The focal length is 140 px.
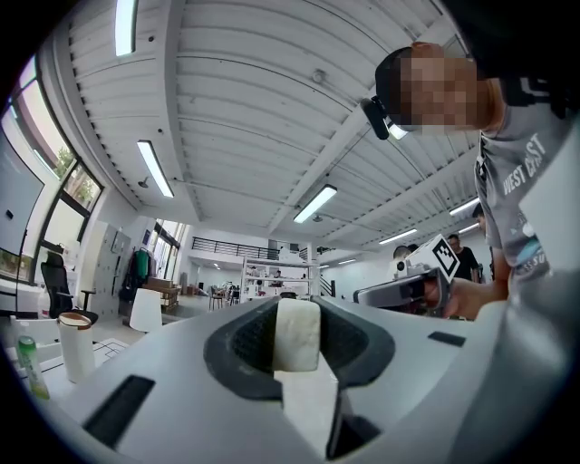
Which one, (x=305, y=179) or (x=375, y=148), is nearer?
(x=375, y=148)

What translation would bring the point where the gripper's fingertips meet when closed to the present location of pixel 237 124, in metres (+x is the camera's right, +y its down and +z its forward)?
(-0.657, -1.306, 1.198)

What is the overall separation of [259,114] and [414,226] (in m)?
5.071

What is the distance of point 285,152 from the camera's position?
1.715 metres

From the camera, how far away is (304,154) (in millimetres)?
1740

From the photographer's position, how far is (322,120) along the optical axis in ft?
4.224

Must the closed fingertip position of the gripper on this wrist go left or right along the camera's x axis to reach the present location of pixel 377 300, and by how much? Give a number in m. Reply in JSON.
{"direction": "right", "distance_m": 0.104}

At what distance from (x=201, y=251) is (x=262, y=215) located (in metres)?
4.978

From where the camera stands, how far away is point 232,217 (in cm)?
342.1

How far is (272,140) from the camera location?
1529 millimetres

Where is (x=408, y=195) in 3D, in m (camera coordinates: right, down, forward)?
(2.320, -0.721, 2.241)

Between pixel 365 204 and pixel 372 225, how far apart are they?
4.157ft

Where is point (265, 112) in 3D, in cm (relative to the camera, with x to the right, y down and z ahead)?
(-30.5, -129.0, 120.5)

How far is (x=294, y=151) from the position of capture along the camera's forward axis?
1.699 m

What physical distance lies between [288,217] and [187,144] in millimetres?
2582

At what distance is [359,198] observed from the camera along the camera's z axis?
2.610m

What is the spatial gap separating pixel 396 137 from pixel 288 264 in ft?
10.885

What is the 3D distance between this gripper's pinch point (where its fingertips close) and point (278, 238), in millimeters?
3990

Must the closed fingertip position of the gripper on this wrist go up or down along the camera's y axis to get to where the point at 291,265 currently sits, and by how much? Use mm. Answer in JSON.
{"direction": "down", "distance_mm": 865}

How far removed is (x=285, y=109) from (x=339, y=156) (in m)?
0.948

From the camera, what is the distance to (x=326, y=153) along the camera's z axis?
1.597 m

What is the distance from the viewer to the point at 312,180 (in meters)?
2.009

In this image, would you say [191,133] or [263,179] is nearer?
[191,133]

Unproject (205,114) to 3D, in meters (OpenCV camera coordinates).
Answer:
(-1.005, -1.335, 1.122)

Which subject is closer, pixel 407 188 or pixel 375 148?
pixel 375 148

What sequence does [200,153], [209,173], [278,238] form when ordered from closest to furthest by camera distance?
[200,153] → [209,173] → [278,238]

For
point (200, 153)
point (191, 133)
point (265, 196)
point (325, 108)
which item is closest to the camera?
point (325, 108)
